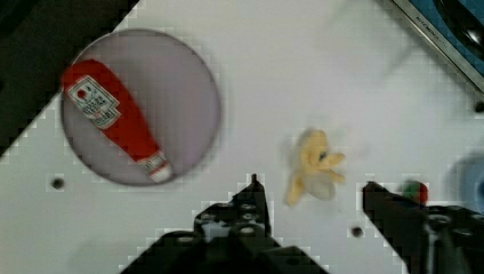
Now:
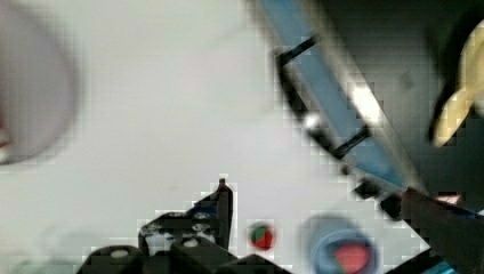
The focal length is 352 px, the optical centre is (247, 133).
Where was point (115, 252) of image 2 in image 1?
on the gripper
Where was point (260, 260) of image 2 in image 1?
on the gripper
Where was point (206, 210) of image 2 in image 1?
on the gripper
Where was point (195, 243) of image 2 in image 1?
on the gripper
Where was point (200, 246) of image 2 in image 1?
on the gripper
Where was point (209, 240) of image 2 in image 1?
on the gripper
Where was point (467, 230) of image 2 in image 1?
on the gripper
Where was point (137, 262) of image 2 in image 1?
on the gripper
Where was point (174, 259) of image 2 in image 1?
on the gripper
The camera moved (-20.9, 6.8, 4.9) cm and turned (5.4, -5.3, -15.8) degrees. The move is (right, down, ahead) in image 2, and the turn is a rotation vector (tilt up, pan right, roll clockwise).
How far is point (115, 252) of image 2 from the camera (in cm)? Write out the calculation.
Same point in image 1: it moves with the camera, so can't triangulate
Depth by eye ≈ 9.4 cm
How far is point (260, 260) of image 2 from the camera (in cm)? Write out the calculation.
Same point in image 1: it moves with the camera, so can't triangulate
Depth by eye ≈ 8.3 cm
